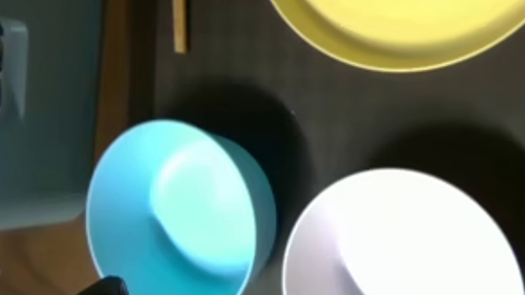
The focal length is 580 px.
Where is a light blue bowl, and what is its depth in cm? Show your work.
Pixel: (180, 202)
Edges: (98, 163), (251, 279)
Size in pixels = √((251 - 98)² + (279 - 163)²) = 192 px
Physical size ≈ 11.5 cm
Distance from the camera = focal length × physical size / size in pixels = 580 × 11.5 / 192 = 34.7 cm
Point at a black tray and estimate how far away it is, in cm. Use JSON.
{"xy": [486, 122], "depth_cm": 30.6}
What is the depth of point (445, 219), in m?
0.301
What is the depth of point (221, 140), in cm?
32.2
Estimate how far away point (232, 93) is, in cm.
36.7
